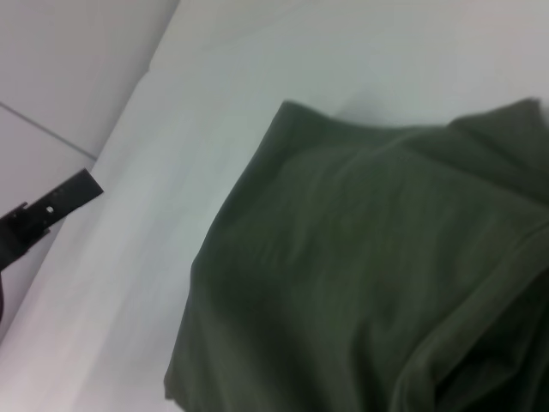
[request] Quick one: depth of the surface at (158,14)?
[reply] about 89.5cm
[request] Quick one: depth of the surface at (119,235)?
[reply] about 61.7cm
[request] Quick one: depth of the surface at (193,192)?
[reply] about 52.6cm
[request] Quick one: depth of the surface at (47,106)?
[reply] about 79.7cm
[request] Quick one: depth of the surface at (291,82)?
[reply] about 47.9cm
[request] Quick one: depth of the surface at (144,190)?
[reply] about 62.5cm
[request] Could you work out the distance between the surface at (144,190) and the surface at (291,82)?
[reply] about 24.5cm
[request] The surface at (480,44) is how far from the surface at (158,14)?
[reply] about 69.7cm
